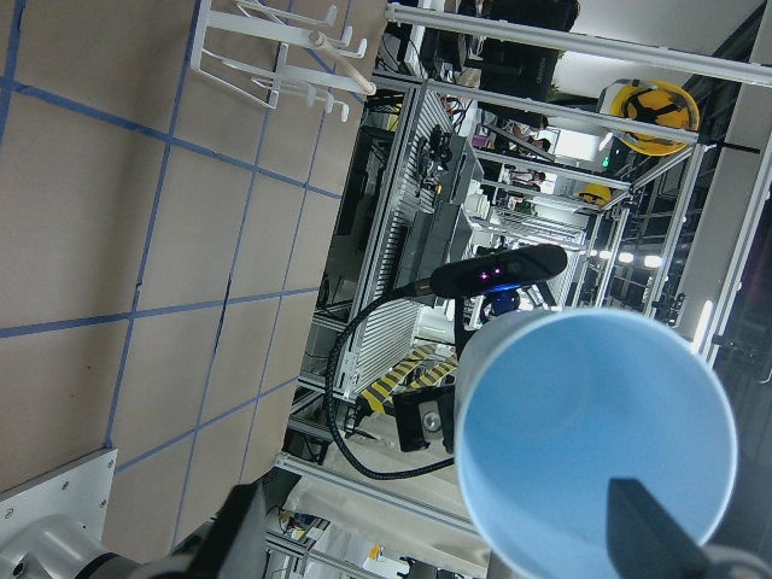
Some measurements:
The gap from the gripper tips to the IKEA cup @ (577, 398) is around 15.2 cm.
